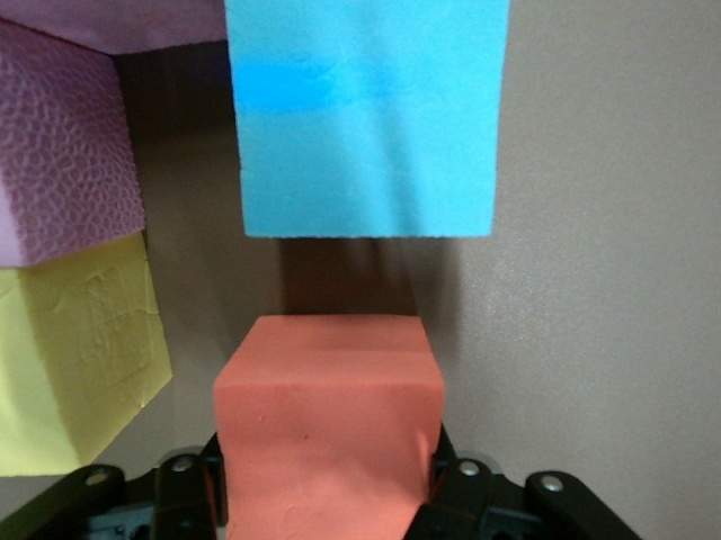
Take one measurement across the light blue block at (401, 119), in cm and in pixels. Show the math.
Real span ~ 5.7 cm
Edge pixels: (236, 119), (498, 119)
Span in the image = 498 - 236 = 262 px
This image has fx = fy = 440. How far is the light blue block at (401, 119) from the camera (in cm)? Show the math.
Depth = focal length * real span / span in the image = 440 * 5.7 / 262 = 9.6 cm
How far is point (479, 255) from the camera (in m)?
0.16
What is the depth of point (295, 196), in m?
0.10
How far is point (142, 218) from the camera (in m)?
0.16
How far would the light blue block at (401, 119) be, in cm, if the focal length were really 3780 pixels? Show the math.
Depth = focal length * real span / span in the image = 3780 * 5.7 / 262 = 82.2 cm
